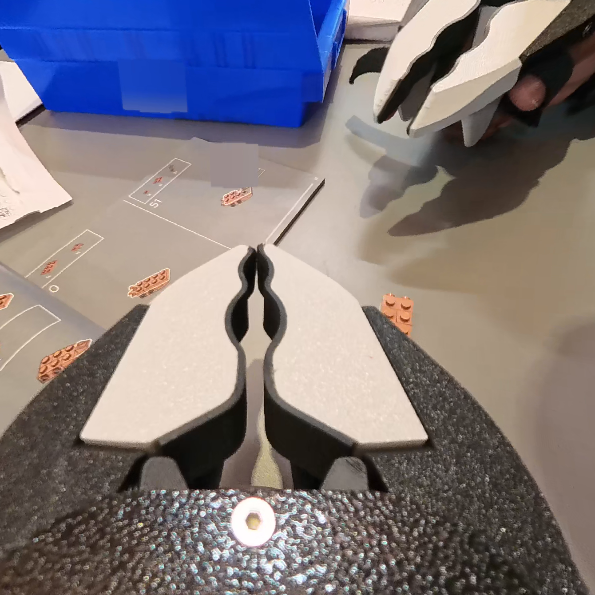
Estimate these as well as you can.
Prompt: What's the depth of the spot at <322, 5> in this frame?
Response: ~38.0 centimetres

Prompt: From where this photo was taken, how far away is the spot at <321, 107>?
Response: ~33.1 centimetres

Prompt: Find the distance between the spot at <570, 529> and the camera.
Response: ~15.4 centimetres

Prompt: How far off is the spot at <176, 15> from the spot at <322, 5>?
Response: ~21.7 centimetres

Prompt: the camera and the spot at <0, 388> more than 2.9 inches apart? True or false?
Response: True

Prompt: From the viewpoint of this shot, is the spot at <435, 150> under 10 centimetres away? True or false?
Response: False

